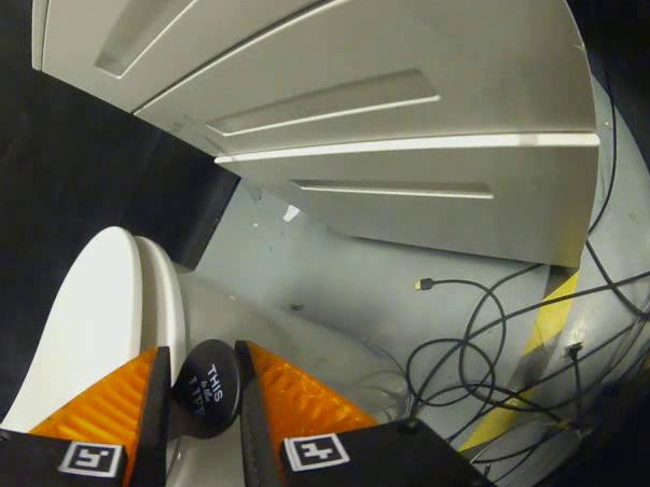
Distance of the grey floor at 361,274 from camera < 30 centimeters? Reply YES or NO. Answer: NO.
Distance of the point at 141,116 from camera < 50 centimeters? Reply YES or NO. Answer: YES.
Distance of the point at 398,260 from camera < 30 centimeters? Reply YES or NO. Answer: NO.
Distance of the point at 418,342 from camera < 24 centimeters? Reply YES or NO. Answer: NO.
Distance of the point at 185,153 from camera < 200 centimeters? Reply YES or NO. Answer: YES.
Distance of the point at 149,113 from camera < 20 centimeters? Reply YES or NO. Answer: NO.
